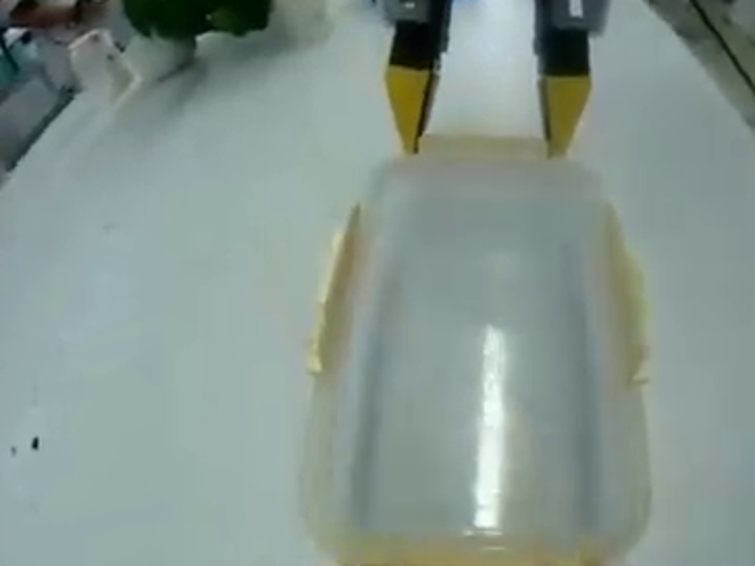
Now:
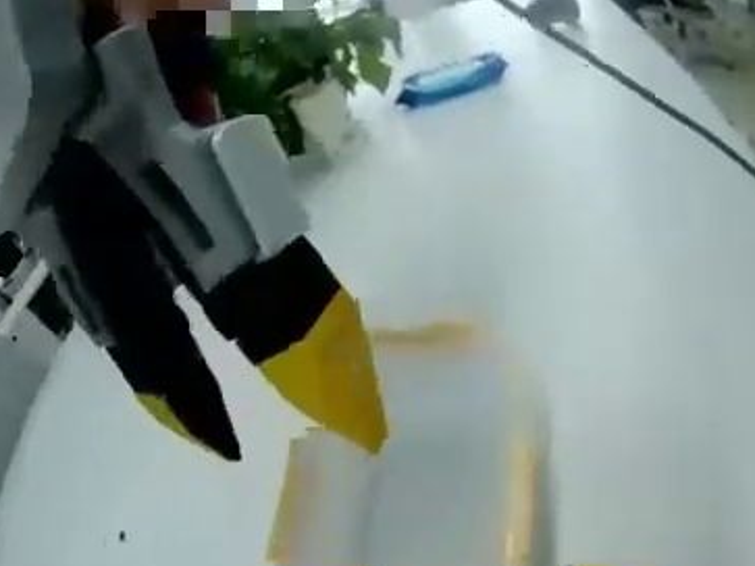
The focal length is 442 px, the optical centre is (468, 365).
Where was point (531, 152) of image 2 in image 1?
[519, 55]
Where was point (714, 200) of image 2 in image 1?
[699, 128]
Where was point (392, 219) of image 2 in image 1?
[370, 92]
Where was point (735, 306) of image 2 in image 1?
[725, 215]
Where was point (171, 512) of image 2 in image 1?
[98, 402]
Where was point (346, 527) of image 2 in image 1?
[339, 396]
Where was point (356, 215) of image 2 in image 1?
[327, 86]
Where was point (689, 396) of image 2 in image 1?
[695, 281]
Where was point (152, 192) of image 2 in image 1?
moved
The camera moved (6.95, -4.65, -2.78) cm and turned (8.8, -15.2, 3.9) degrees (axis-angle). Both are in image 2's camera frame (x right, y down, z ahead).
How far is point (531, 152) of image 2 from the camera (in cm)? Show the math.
Same point in image 1: (519, 55)
Lens distortion: too large to triangulate
Depth: about 42.3 cm
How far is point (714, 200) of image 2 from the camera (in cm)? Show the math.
Same point in image 1: (699, 128)
Lens distortion: too large to triangulate
Depth: about 31.2 cm
